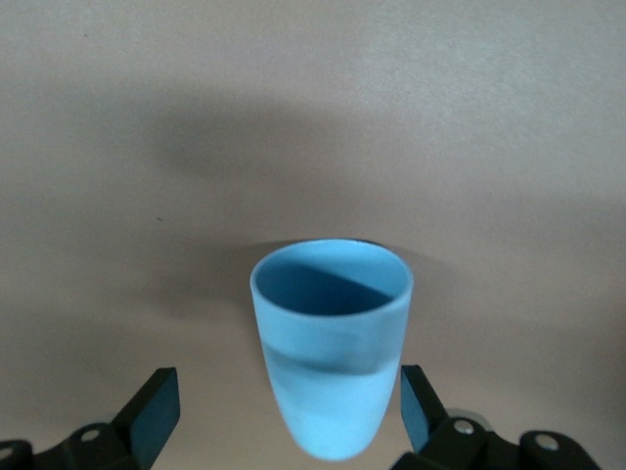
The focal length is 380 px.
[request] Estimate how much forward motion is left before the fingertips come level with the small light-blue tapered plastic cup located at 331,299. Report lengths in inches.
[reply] approximately 2.5 in
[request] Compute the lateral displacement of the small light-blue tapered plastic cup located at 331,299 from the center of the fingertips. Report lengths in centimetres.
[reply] right by 2.1 cm
